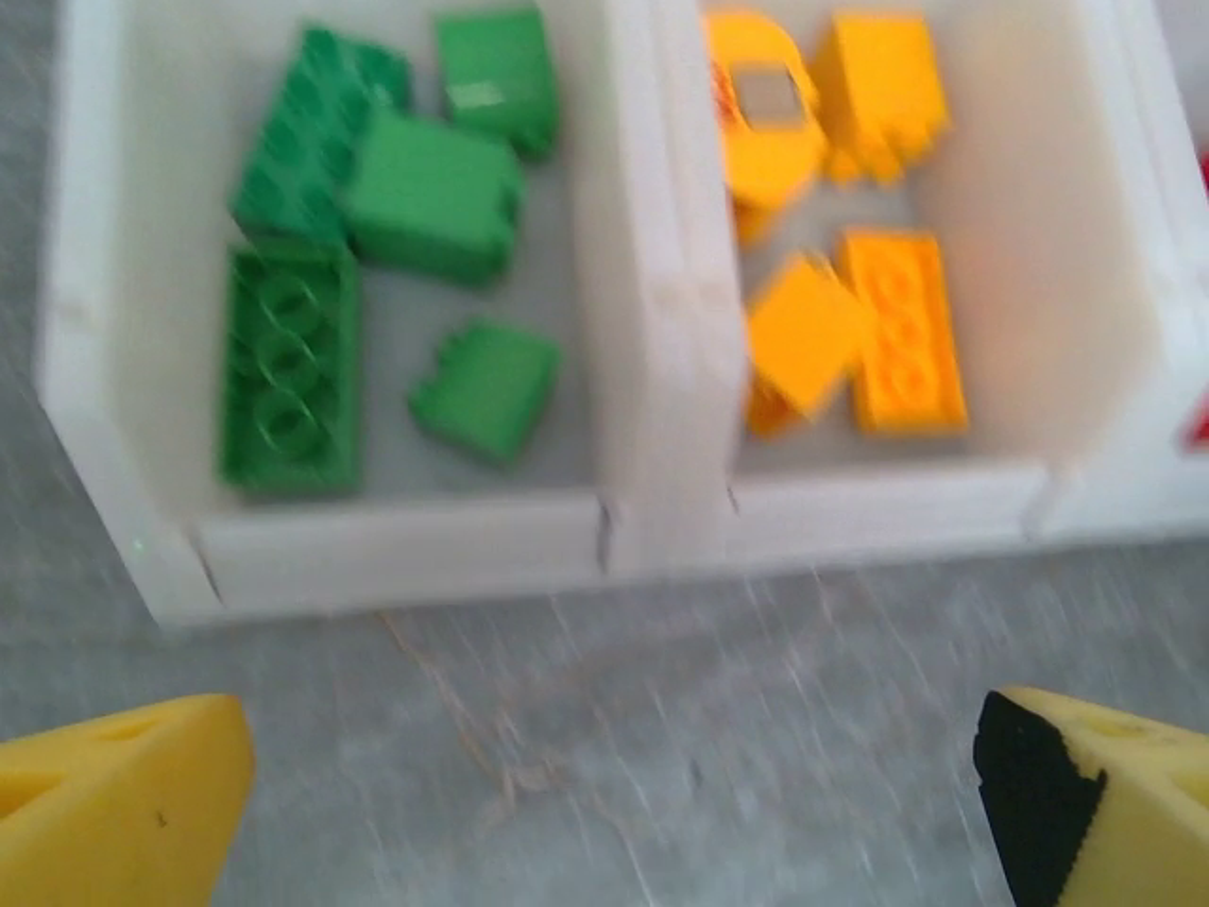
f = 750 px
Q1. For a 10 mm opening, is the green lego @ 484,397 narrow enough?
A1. No

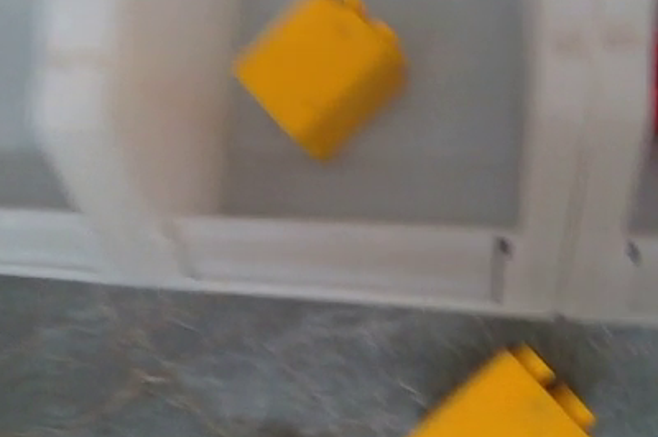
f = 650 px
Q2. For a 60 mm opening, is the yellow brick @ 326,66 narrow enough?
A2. Yes

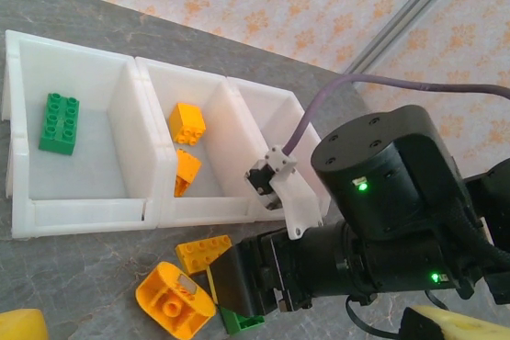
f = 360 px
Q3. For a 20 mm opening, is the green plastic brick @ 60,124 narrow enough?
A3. No

